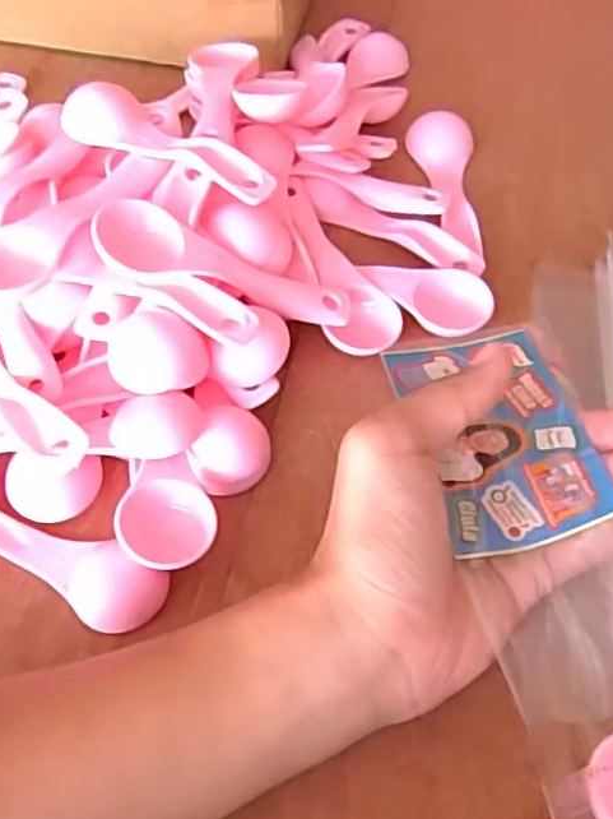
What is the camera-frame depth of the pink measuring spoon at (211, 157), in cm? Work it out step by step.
Edges: (63, 103), (274, 181)
Actual size across the line of sight ≈ 9.9 cm
Apparent size = √((274 - 63)² + (181 - 103)²) = 225 px
Focal length ≈ 760 px
Distance = focal length · actual size / apparent size = 760 · 9.9 / 225 = 33.4 cm
